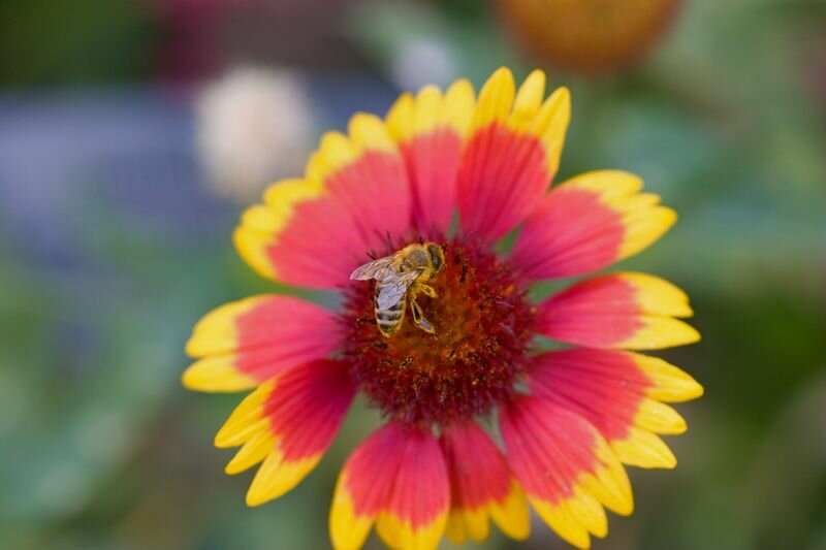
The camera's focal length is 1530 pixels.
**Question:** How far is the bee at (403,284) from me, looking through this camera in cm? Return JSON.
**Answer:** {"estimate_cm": 17.9}

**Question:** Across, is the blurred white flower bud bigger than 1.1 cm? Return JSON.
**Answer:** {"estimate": true}

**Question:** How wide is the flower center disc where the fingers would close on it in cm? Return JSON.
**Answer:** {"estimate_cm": 2.3}

